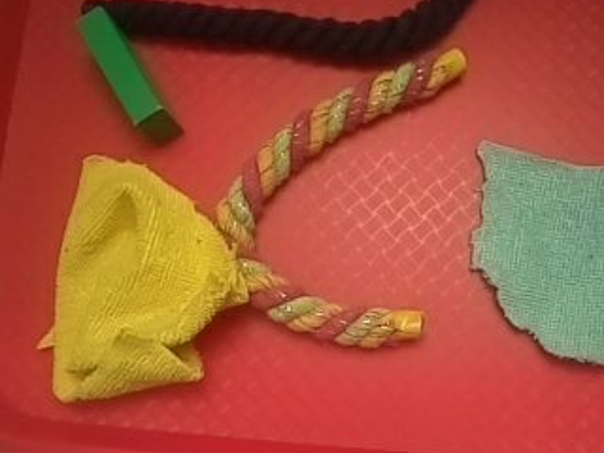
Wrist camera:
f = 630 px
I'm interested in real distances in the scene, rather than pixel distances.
The point at (527, 369) and the point at (185, 123): distance? No need to be exact. Tell me briefly.
Best guess: 0.20 meters.
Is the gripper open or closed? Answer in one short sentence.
No gripper fingers are visible in the photo, so it can't be told whether it is open or closed.
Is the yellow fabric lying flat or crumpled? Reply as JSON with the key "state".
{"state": "crumpled"}
Is distance camera to the red tray at (353, 429) smaller than 0.1 meters?
No.
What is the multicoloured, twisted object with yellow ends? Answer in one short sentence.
It is a piece of twisted rope.
